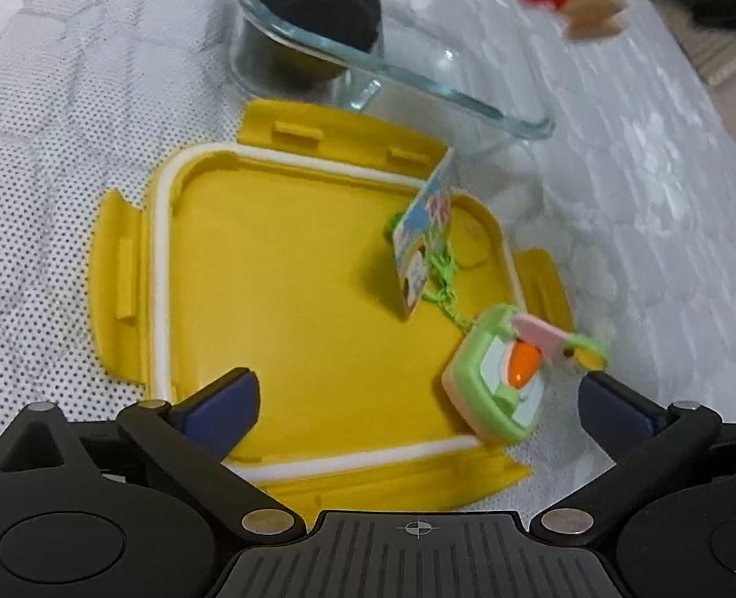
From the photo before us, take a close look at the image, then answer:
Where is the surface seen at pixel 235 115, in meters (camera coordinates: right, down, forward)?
(-0.064, -0.085, 0.225)

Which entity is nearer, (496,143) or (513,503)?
(513,503)

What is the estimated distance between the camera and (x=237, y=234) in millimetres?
199

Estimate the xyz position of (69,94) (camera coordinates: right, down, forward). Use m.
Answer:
(-0.132, -0.084, 0.180)

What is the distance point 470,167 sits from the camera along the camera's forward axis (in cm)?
29.3

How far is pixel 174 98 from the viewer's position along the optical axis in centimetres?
20.6

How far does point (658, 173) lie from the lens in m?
0.453

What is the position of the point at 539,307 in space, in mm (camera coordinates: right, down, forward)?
(92, 6, 266)

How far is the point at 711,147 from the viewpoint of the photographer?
617 mm

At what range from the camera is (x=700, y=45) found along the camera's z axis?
141.3cm

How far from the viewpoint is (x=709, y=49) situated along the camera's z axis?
4.553 ft

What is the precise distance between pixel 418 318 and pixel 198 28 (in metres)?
0.186

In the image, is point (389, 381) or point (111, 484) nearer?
point (111, 484)

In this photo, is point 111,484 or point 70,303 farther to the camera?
point 70,303

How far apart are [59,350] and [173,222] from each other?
6.6 cm

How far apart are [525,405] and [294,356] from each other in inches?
3.90

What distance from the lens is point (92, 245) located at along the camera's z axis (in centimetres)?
15.5

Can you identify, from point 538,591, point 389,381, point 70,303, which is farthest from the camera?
point 389,381

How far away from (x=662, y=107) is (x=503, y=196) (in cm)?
43.6

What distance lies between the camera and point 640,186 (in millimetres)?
415

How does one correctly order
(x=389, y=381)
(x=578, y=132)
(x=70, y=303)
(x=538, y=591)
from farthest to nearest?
(x=578, y=132) > (x=389, y=381) > (x=70, y=303) > (x=538, y=591)

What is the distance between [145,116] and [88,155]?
0.033m

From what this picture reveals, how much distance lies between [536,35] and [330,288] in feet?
1.248
